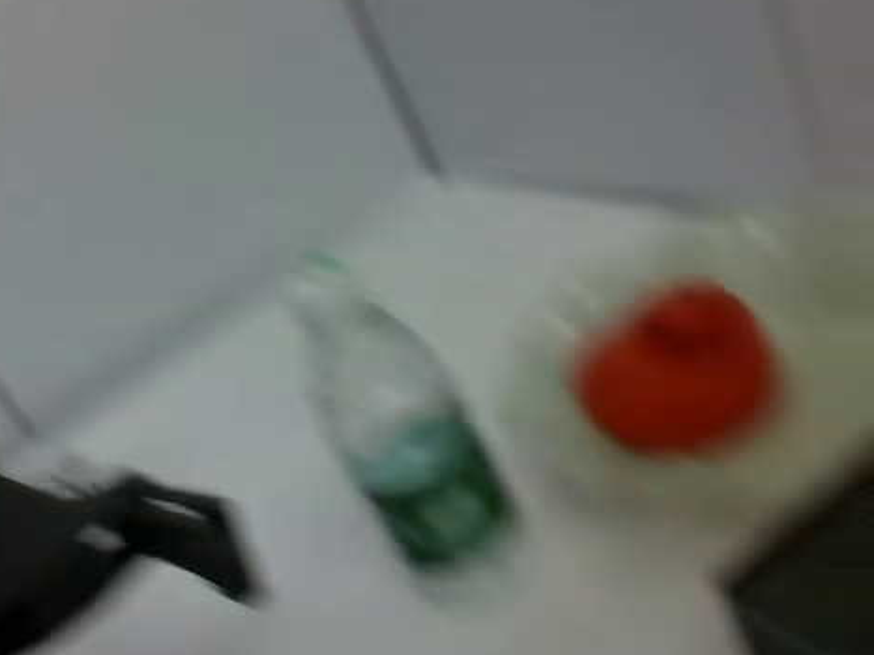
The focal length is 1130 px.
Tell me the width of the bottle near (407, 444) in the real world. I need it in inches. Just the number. 2
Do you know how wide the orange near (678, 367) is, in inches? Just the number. 3
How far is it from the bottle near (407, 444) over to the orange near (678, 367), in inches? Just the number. 5
